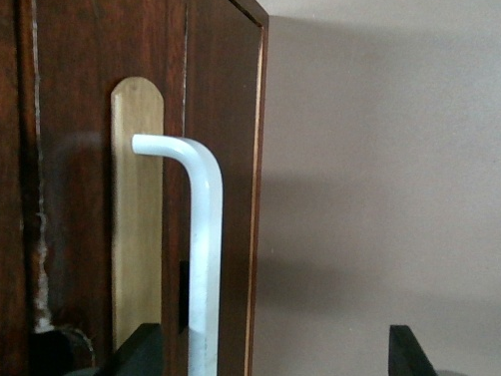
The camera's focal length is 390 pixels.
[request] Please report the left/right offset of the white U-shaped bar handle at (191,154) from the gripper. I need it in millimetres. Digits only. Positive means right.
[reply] -28
